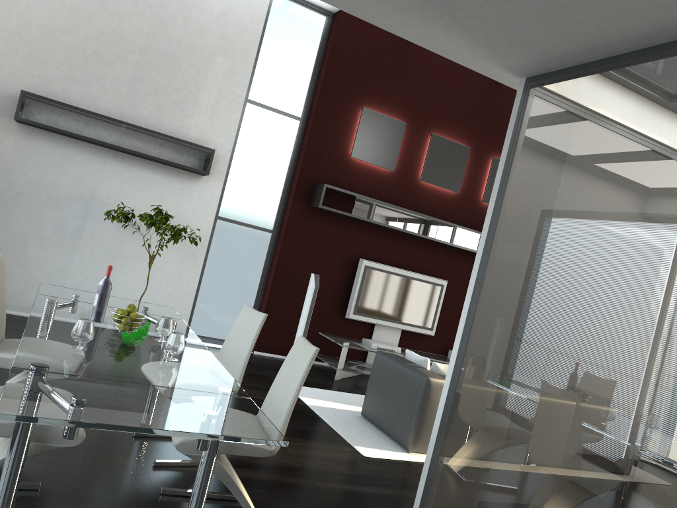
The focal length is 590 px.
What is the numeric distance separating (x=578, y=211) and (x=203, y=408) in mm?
1944

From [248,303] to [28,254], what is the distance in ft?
8.45

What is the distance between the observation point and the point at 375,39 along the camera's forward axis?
302 inches

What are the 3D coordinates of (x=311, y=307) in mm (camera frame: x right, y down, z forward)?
(-339, 657, 7235)

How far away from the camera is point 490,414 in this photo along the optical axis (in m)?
3.05

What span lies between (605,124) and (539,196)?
1.59ft

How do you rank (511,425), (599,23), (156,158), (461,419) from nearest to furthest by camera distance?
(599,23)
(511,425)
(461,419)
(156,158)

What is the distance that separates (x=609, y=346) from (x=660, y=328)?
0.80 feet

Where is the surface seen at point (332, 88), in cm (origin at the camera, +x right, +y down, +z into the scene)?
(-7, -211, 751)

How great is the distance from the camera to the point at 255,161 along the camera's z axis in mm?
7397

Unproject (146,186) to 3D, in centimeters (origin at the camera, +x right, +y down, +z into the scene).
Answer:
(-219, -77, 669)

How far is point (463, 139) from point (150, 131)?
4354 mm

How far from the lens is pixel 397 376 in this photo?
17.0 feet

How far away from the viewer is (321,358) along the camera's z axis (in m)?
7.48

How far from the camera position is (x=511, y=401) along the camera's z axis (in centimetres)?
294

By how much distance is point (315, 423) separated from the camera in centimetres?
505

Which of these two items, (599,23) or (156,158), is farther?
(156,158)

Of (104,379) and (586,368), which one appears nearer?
(104,379)

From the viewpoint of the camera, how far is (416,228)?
7.87m

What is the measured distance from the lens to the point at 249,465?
3.74 metres

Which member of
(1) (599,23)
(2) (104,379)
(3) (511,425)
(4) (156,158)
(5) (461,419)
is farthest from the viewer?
(4) (156,158)

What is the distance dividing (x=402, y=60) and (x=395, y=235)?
2.35m
